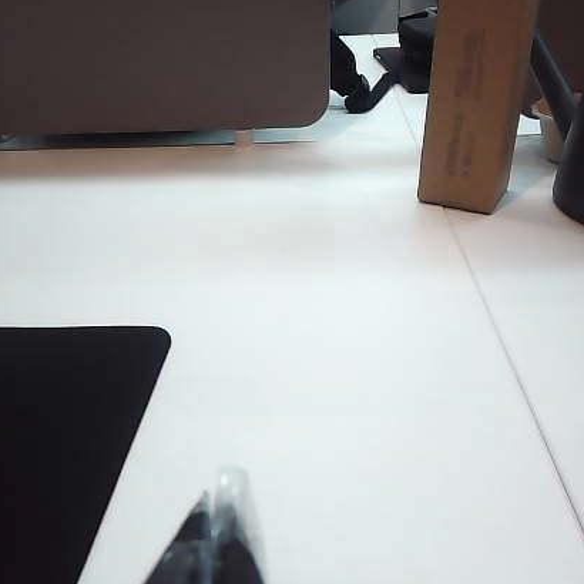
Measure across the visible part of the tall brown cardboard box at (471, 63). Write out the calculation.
True span ≈ 7.3 cm
Endpoints: (434, 59), (527, 70)
Span in the image = √((527 - 434)² + (70 - 59)²) = 94 px
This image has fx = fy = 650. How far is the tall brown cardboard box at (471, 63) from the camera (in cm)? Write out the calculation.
Depth = focal length · true span / span in the image = 650 · 7.3 / 94 = 50.5 cm
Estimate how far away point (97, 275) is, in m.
0.497
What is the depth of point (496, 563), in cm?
26.2
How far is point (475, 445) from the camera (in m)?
0.321
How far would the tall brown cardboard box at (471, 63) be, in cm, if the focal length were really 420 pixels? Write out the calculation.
Depth = focal length · true span / span in the image = 420 · 7.3 / 94 = 32.6 cm
